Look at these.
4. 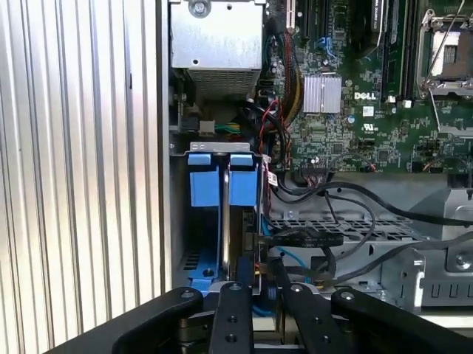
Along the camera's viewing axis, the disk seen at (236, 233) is 23.3 cm out.
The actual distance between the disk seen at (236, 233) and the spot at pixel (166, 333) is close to 14.1 cm.
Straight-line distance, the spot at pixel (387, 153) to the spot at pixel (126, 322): 36.3 cm.
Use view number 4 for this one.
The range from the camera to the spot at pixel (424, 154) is 36.4 cm.
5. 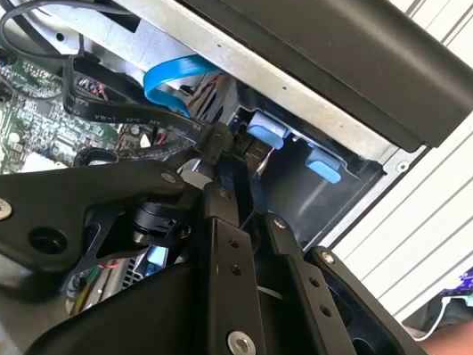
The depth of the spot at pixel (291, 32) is 12.3 cm.
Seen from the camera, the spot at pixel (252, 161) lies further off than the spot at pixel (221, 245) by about 7.2 cm.
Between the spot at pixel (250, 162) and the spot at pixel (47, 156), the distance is 22.1 cm.
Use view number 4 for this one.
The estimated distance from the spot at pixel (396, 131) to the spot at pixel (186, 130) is 27.1 cm.
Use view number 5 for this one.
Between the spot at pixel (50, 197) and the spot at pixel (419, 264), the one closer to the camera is the spot at pixel (50, 197).
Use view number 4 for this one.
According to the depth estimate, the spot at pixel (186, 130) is 23.1 cm from the camera.
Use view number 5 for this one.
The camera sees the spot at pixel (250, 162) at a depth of 16.7 cm.
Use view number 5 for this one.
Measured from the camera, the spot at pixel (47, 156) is 30.3 cm away.
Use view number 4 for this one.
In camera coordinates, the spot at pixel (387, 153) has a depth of 36.3 cm.
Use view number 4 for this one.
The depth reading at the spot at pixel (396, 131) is 36.0 cm.
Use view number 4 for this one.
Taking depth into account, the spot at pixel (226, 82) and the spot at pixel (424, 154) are 27.6 cm apart.
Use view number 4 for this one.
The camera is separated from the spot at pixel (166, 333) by 9.4 cm.
